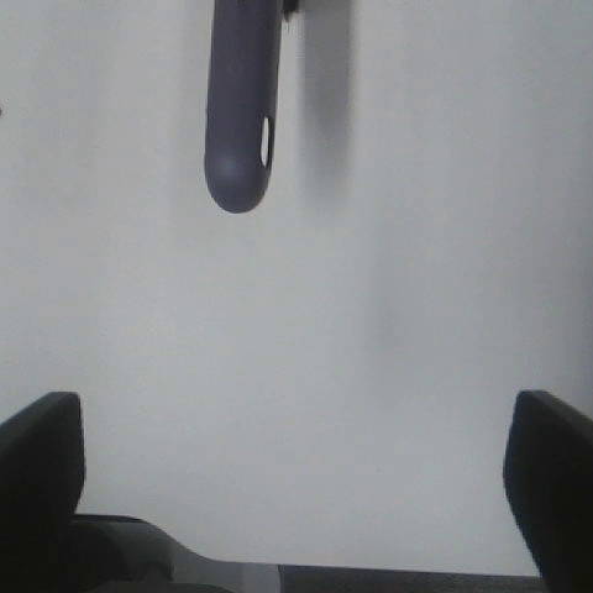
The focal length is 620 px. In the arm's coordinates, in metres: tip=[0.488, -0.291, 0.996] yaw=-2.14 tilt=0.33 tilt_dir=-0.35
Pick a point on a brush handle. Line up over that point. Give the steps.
Brush handle: pixel (247, 25)
Spot straight below the gripper: (317, 306)
Error right in the image ≈ -0.028 m
Error up in the image ≈ 0.127 m
Image right, in the arm's axes = (cos(yaw), sin(yaw)) = (cos(-2.14), sin(-2.14)) = (-0.539, -0.842)
Image up, in the arm's axes = (-sin(yaw), cos(yaw)) = (0.842, -0.539)
Move = error right * image right + error up * image up = -0.028 * (-0.539, -0.842) + 0.127 * (0.842, -0.539) = (0.122, -0.045) m
Target = tip + move = (0.488, -0.291) + (0.122, -0.045) = (0.610, -0.336) m
Distance to move = sqrt(0.122^2 + (-0.045)^2) = 0.130 m
Lined up to begin with (within 0.02 m)? 0.130 >= 0.02, so no
